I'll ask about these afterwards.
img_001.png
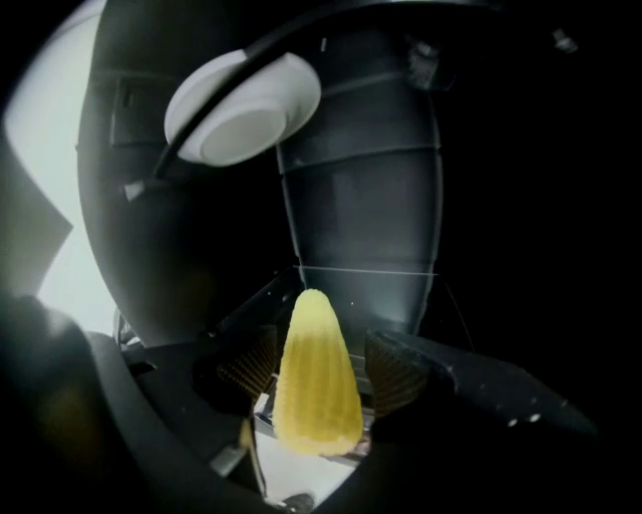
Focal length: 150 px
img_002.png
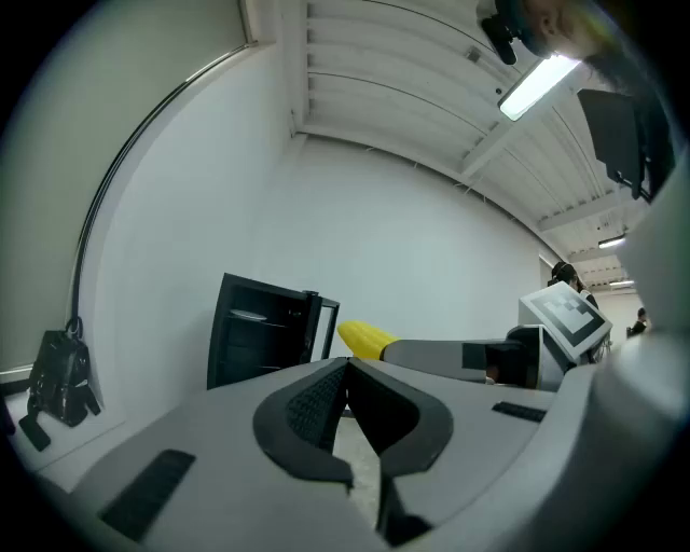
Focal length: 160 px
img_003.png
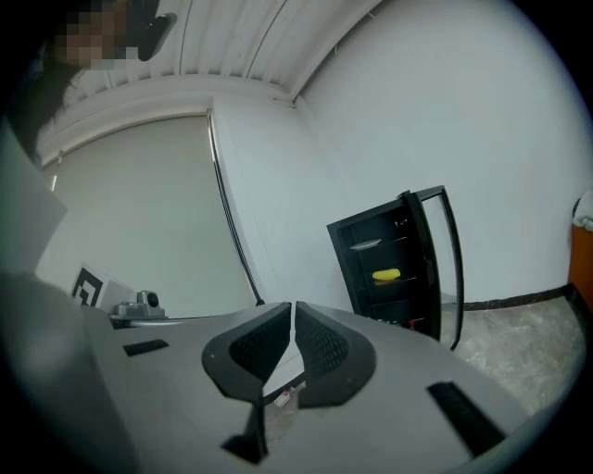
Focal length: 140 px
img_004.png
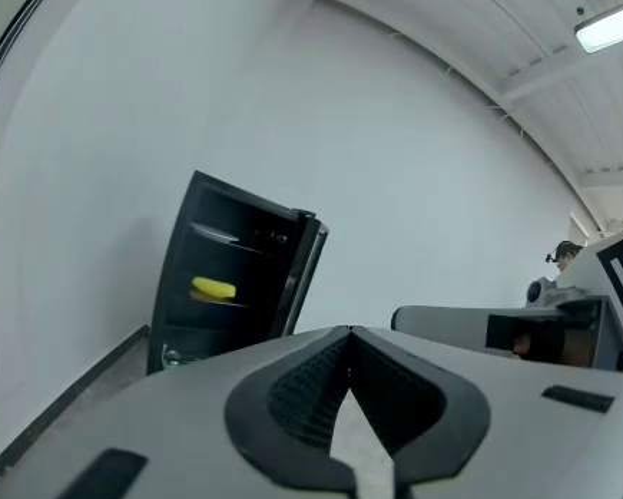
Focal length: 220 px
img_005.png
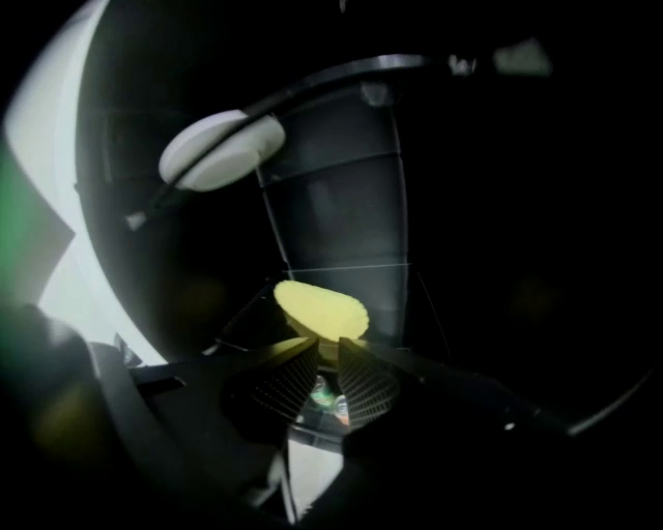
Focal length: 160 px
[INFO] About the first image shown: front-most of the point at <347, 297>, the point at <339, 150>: point at <339, 150>
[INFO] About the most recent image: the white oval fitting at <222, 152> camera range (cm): 10.4
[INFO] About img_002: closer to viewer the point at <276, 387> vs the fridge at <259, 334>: point at <276, 387>
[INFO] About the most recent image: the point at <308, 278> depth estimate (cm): 37.8
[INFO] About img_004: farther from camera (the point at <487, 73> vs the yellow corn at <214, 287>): point at <487, 73>
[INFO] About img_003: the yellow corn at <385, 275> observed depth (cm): 65.8
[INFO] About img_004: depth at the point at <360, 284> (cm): 143.4
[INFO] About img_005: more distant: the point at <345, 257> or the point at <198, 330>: point at <345, 257>
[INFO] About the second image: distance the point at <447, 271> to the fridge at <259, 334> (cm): 171.5
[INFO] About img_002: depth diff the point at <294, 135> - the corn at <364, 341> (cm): 133.2
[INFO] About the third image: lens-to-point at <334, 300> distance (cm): 106.4
